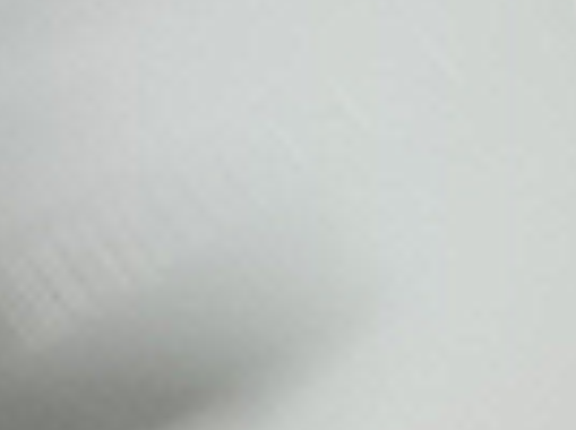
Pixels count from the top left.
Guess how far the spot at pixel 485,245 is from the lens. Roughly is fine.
32 centimetres

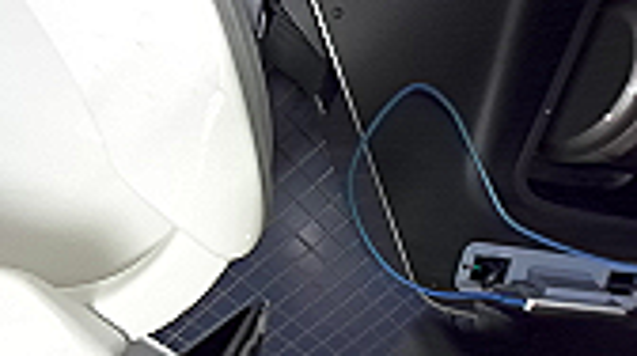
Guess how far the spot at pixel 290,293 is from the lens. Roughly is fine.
76 centimetres

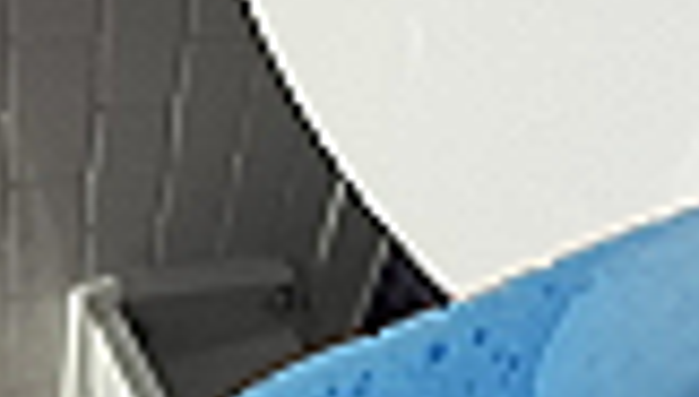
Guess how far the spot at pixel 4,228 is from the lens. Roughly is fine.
84 centimetres

